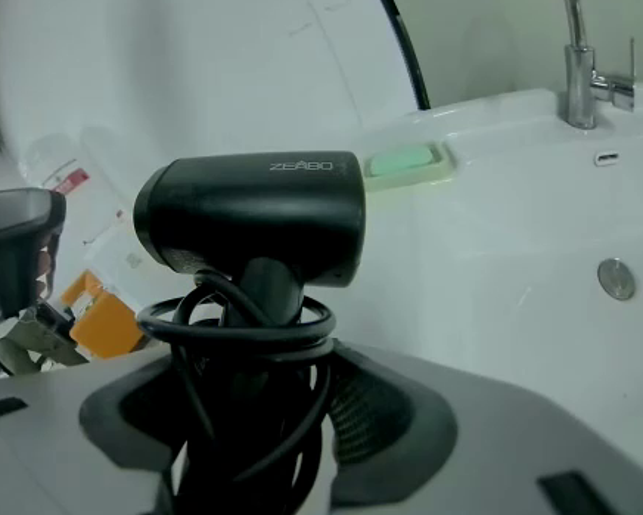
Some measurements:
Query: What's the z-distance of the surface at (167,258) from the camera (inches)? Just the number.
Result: 3.8
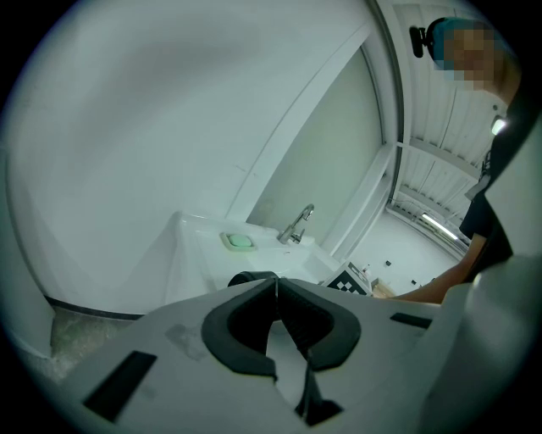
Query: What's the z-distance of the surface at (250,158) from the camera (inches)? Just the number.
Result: 15.9
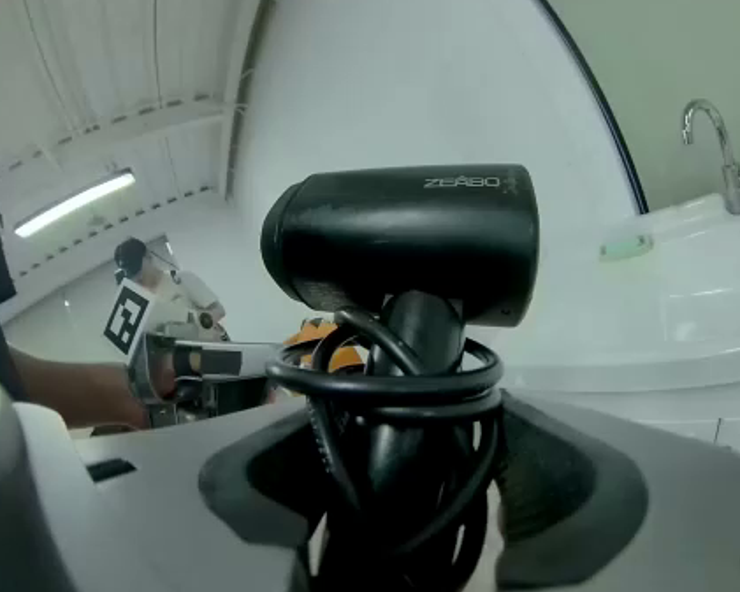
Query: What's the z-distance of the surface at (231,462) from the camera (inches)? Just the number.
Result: 2.5
